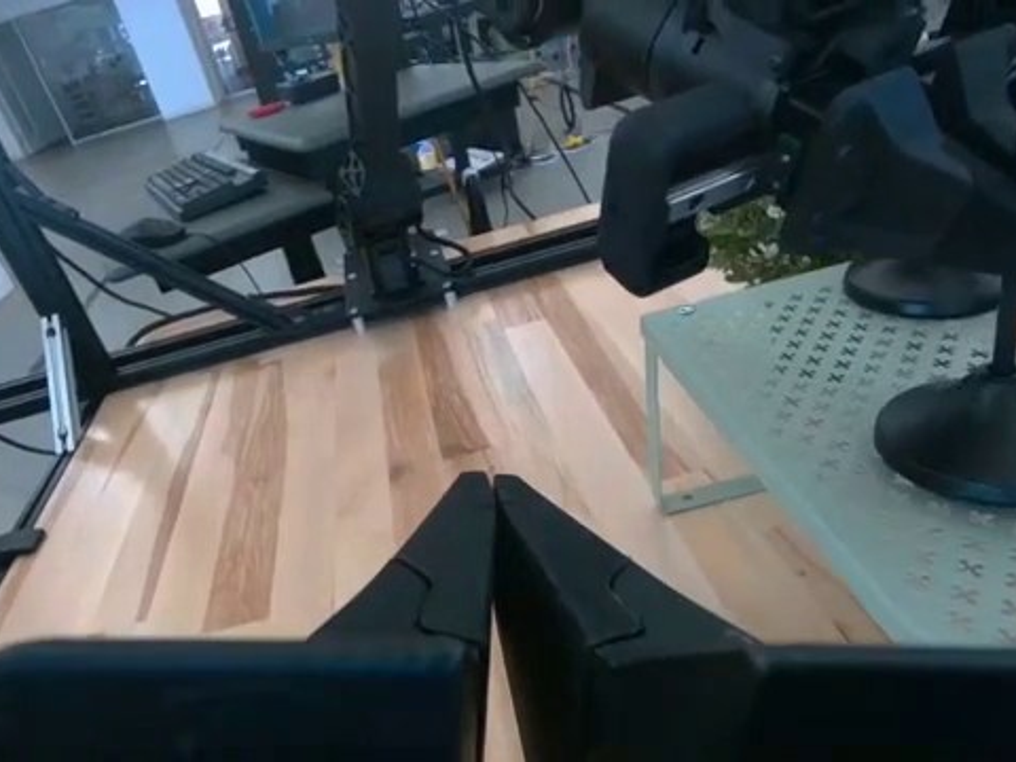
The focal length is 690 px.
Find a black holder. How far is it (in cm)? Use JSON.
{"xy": [898, 286], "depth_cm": 31.7}
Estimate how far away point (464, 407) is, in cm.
58.2
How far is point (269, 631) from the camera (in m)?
0.423
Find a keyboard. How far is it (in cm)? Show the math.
Location: (206, 180)
Opposite edges: (157, 201), (247, 165)
Span in pixels = sqrt((247 - 157)^2 + (201 - 165)^2) = 97 px
True span ≈ 15.7 cm
Distance from the camera = focal length * true span / span in pixels = 690 * 15.7 / 97 = 111.7 cm
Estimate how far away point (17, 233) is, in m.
0.674
